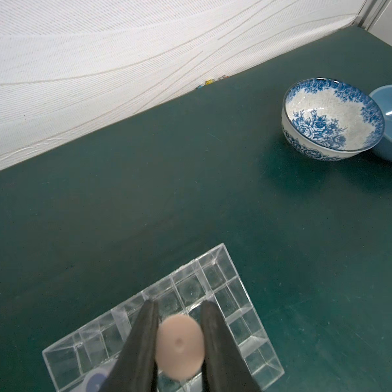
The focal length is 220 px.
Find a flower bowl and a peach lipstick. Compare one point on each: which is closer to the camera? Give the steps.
Flower bowl: at (332, 118), depth ≈ 28.6 cm
Peach lipstick: at (178, 346), depth ≈ 6.9 cm
Comparison: 6.9 < 28.6
Closer to the camera: peach lipstick
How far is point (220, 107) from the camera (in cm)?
34.1
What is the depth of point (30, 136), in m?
0.295
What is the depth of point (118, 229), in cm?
25.3
